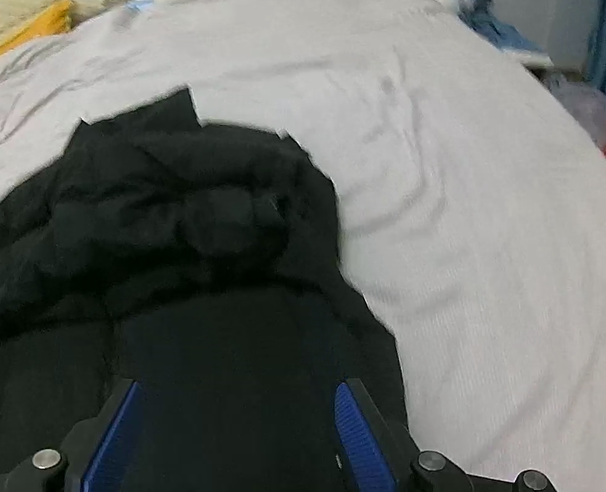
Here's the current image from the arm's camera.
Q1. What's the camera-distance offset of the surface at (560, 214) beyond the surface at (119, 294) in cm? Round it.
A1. Roughly 9 cm.

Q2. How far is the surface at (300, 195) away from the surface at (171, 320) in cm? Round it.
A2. Roughly 17 cm.

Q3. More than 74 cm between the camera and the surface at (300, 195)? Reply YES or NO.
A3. NO.

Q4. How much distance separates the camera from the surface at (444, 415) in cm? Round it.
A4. Roughly 32 cm.

